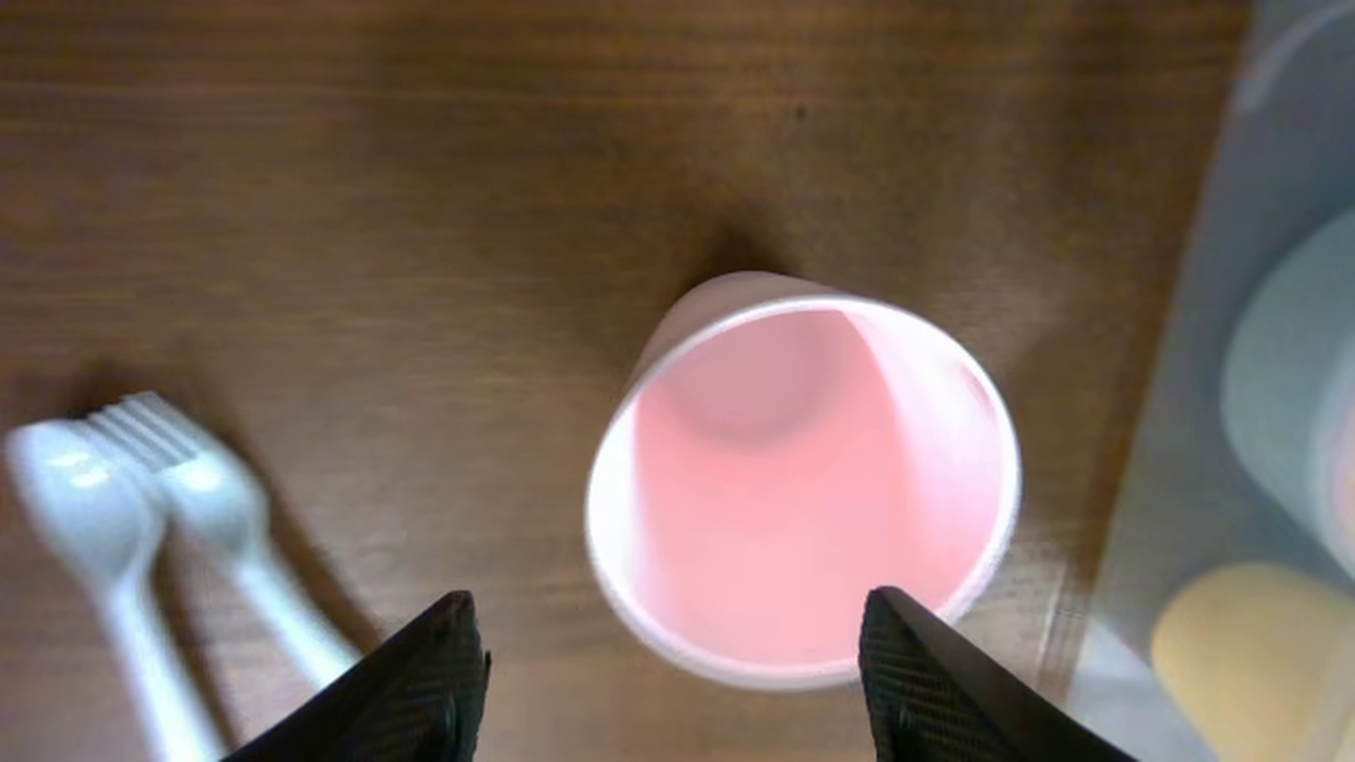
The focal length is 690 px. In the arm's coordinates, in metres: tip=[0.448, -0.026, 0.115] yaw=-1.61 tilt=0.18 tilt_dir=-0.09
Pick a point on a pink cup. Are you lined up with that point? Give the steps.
Pink cup: pixel (830, 422)
Going straight down, the gripper lands at: (674, 393)
Error right in the image ≈ 0.043 m
Error up in the image ≈ -0.004 m
Image right, in the arm's axes = (cos(yaw), sin(yaw)) = (cos(-1.61), sin(-1.61)) = (-0.039, -0.999)
Image up, in the arm's axes = (-sin(yaw), cos(yaw)) = (0.999, -0.039)
Move = error right × image right + error up × image up = 0.043 × (-0.039, -0.999) + (-0.004) × (0.999, -0.039) = (-0.006, -0.043) m
Goal = tip + move = (0.448, -0.026) + (-0.006, -0.043) = (0.442, -0.069) m
Distance to move = √((-0.006)² + (-0.043)²) = 0.043 m
Lined up (within 0.02 m)? 0.043 ≥ 0.02, so no
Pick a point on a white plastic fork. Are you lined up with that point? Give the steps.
White plastic fork: pixel (214, 494)
Going straight down, the gripper lands at: (674, 393)
Error right in the image ≈ -0.140 m
Error up in the image ≈ -0.033 m
Image right, in the arm's axes = (cos(yaw), sin(yaw)) = (cos(-1.61), sin(-1.61)) = (-0.039, -0.999)
Image up, in the arm's axes = (-sin(yaw), cos(yaw)) = (0.999, -0.039)
Move = error right × image right + error up × image up = -0.140 × (-0.039, -0.999) + (-0.033) × (0.999, -0.039) = (-0.028, 0.141) m
Goal = tip + move = (0.448, -0.026) + (-0.028, 0.141) = (0.420, 0.115) m
Distance to move = √((-0.028)² + 0.141²) = 0.144 m
Lined up (within 0.02 m)? 0.144 ≥ 0.02, so no
